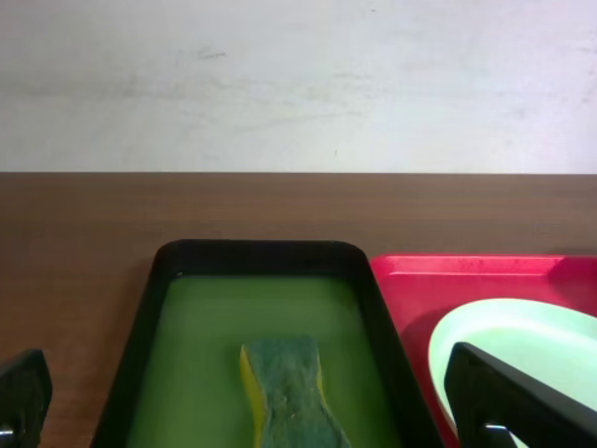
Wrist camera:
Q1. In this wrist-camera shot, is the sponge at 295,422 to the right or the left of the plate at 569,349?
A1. Left

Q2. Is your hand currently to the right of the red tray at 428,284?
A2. No

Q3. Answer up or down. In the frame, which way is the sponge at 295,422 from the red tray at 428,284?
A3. Down

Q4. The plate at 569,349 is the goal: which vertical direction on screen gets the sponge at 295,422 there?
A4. Up

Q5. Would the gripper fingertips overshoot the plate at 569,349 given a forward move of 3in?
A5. No

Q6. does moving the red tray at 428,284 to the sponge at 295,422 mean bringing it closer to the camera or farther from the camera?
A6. Closer

